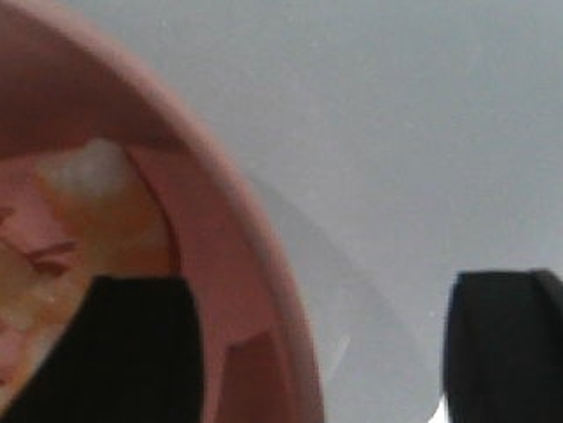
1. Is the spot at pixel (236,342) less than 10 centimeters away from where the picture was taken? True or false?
false
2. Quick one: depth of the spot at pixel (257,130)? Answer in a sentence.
From the lens, the spot at pixel (257,130) is about 17.2 centimeters away.
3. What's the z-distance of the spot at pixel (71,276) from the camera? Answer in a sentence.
The camera sees the spot at pixel (71,276) at a depth of 16.3 centimeters.
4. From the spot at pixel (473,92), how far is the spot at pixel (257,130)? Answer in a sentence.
A string stretched from the spot at pixel (473,92) to the spot at pixel (257,130) would measure 4.3 centimeters.
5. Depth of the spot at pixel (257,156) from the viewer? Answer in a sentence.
From the viewpoint of this photo, the spot at pixel (257,156) is 17.3 centimeters away.
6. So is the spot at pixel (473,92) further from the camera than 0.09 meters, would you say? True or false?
true
